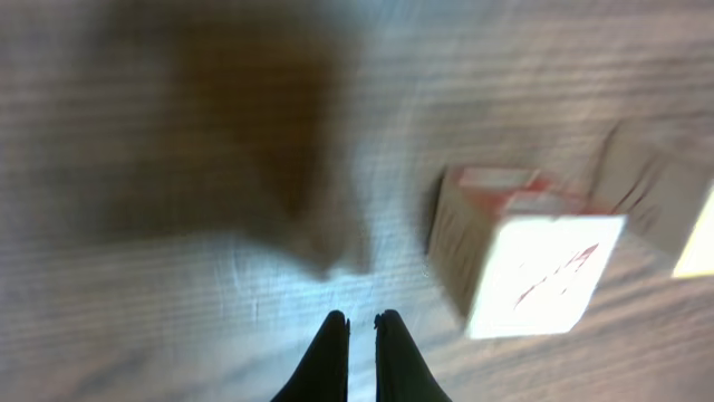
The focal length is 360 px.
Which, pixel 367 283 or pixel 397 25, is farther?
pixel 367 283

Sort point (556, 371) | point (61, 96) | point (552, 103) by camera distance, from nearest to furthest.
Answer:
1. point (61, 96)
2. point (552, 103)
3. point (556, 371)

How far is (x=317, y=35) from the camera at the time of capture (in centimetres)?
7.8

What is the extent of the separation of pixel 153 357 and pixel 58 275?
0.036 meters

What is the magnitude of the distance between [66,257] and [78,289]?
0.033ft

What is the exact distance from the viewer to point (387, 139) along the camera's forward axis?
9.1 cm

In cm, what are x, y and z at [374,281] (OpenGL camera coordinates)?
(0.5, -2.4, -11.0)

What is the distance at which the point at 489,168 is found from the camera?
0.329 ft

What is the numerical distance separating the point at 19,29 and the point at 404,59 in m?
0.077

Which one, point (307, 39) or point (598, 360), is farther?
point (598, 360)

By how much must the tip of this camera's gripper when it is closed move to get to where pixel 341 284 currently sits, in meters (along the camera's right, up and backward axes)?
(-0.004, 0.009, -0.013)

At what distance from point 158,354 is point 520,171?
119 millimetres

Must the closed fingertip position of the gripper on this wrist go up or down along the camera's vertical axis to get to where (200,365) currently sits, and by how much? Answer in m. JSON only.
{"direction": "down", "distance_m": 0.017}

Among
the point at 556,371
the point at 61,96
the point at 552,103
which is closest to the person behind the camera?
the point at 61,96

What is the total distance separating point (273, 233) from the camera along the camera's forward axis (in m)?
0.097

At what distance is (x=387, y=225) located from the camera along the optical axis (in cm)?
10.2

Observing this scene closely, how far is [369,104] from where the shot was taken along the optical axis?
87mm

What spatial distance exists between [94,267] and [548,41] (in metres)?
0.127

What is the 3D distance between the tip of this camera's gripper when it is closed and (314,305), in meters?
0.020

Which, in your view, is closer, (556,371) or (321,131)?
(321,131)

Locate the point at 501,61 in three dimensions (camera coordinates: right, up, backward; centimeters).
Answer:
(3.5, 3.4, -8.8)

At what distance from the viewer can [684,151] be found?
0.086 meters

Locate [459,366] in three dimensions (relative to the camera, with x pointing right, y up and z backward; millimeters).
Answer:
(37, -62, -135)

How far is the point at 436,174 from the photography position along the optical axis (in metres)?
0.098

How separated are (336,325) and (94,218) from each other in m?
0.064

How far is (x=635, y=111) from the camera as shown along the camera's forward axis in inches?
3.95

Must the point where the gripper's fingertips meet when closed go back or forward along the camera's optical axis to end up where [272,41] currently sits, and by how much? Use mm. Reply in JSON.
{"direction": "back", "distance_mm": 18}
